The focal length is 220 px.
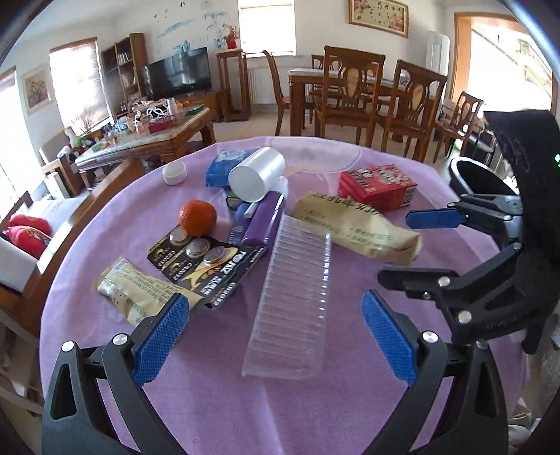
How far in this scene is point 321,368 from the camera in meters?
0.116

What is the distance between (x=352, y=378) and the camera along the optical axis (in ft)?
0.355

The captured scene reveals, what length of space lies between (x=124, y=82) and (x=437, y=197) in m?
4.294

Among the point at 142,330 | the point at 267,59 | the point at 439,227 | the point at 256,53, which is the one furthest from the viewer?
the point at 256,53

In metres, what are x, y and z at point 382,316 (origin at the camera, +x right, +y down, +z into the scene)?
(0.048, 0.037, 0.083)

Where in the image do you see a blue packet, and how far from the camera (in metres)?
(224,165), 0.256 metres

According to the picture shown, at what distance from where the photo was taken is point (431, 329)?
12.1 centimetres

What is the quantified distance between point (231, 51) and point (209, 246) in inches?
120.18

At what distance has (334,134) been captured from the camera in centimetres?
219.1

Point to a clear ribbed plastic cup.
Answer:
[292, 307]

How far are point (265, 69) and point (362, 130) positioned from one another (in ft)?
5.544

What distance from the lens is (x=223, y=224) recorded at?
0.688ft

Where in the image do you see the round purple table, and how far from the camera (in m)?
(217,401), 0.102 m

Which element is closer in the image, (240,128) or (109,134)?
(109,134)

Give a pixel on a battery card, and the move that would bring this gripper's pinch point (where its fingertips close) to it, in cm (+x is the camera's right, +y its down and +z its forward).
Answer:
(206,263), offset (-5.3, -1.2, 3.1)

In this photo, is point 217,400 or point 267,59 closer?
point 217,400

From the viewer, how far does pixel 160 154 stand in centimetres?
137.8

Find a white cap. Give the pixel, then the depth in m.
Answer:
[175, 173], 0.262 m

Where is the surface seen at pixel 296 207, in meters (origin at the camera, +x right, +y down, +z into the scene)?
(0.022, -0.027, 0.212)

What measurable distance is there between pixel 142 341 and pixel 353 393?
0.121 meters

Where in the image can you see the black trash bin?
[480,179]

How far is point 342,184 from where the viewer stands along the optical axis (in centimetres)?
22.3

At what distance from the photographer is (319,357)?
0.121 metres
